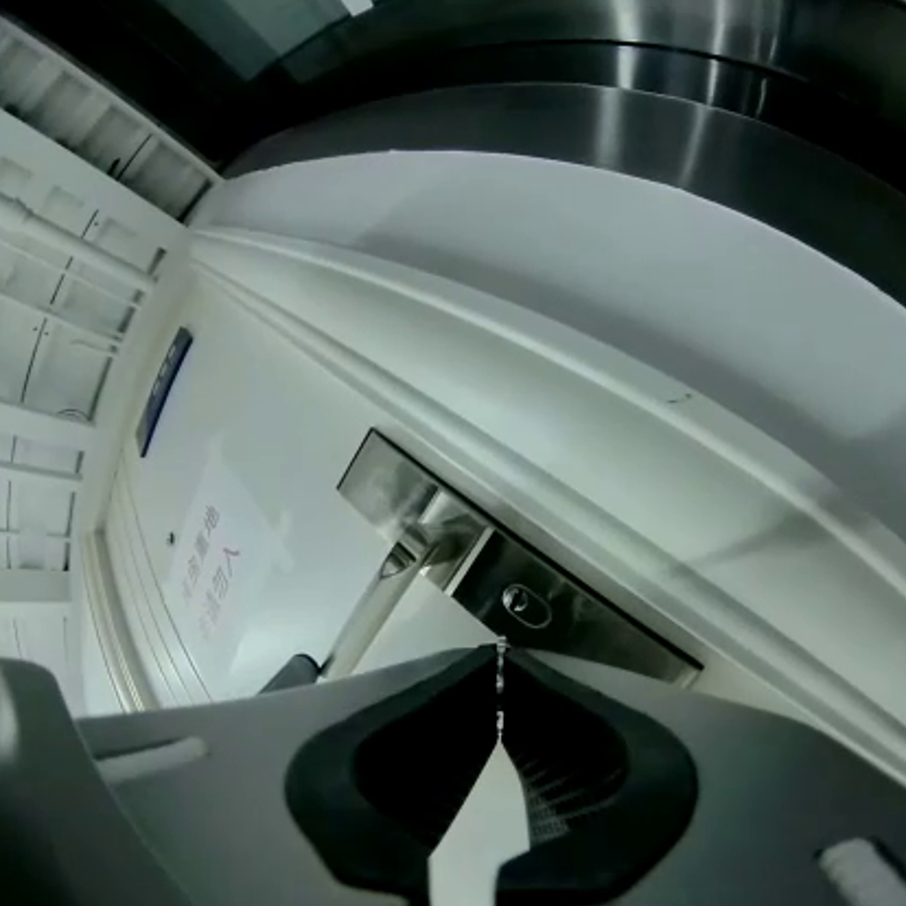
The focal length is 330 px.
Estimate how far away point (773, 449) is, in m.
0.146
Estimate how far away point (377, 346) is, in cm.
26.6
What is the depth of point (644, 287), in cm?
19.9
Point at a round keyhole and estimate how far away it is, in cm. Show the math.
Location: (519, 598)
Edges: (504, 591), (548, 624)
Span in pixels = sqrt((548 - 504)**2 + (624 - 591)**2) = 55 px
Real span ~ 3.8 cm
Distance = focal length * real span / span in pixels = 330 * 3.8 / 55 = 22.8 cm
